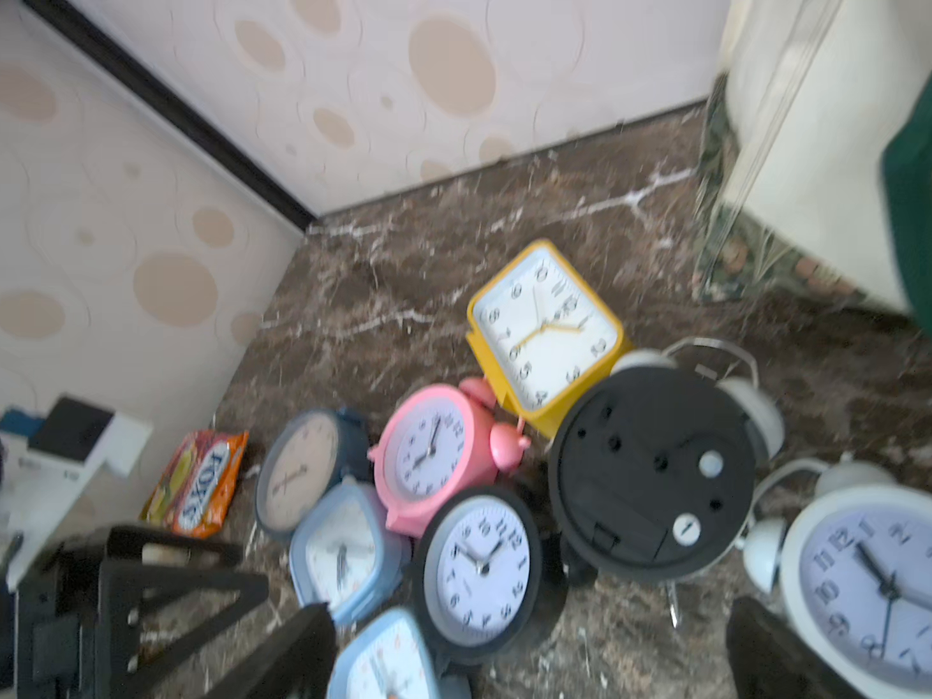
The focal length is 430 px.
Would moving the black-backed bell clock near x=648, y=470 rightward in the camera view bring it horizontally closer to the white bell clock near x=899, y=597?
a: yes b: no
a
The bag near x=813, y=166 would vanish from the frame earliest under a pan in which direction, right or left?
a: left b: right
a
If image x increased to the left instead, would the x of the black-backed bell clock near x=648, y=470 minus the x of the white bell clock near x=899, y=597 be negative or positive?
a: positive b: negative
a
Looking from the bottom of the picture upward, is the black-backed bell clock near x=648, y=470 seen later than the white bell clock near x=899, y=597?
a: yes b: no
a
